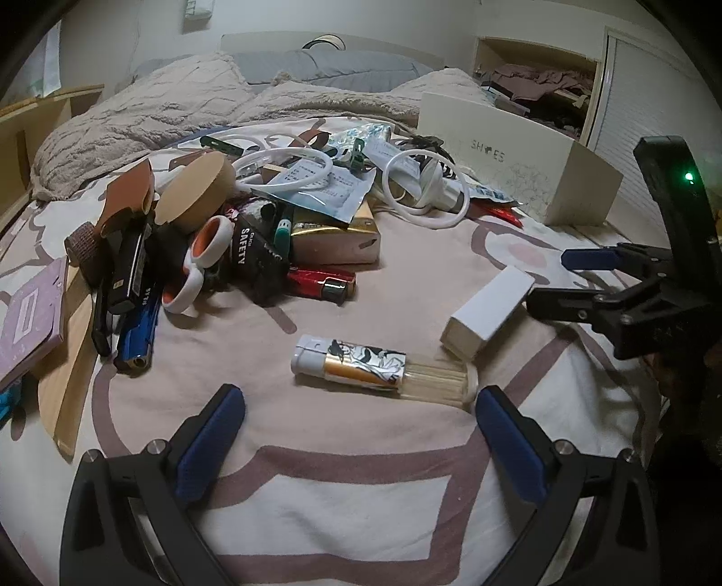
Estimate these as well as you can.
**Question:** How much distance separates the camera from the bed near (361, 496), in centimetres?
**Answer:** Somewhere near 7.5 cm.

**Question:** How much distance separates the camera from the bottle near (384, 368), in centimetres?
**Answer:** Somewhere near 10.0 cm.

**Question:** How much distance separates the camera from pixel (527, 294), in centimetres?
**Answer:** Somewhere near 12.6 cm.

**Question:** How much distance separates the camera from the shoebox near (519, 167), in centimetres?
**Answer:** Somewhere near 27.8 cm.

**Question:** How much distance separates the camera from pixel (421, 231), in centimetres?
**Answer:** Somewhere near 19.9 cm.

**Question:** How much distance separates the camera from pixel (523, 400), in centimetres?
**Answer:** Somewhere near 10.2 cm.

**Question:** Pixel (358, 449) is how far from the camera, in centimetres?
**Answer:** About 8.7 cm.

